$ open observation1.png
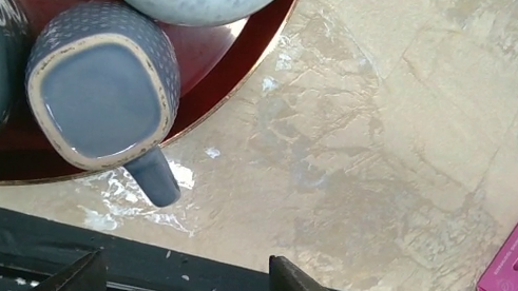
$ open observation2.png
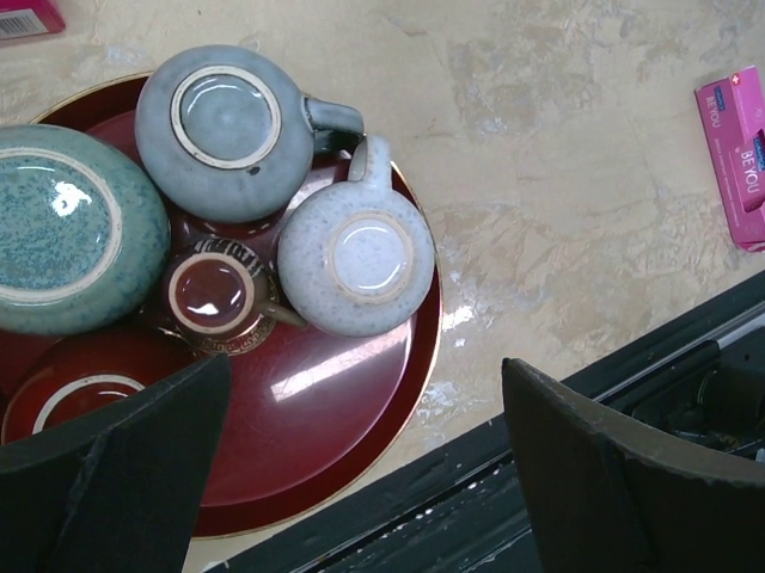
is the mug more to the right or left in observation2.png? left
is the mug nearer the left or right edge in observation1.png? left
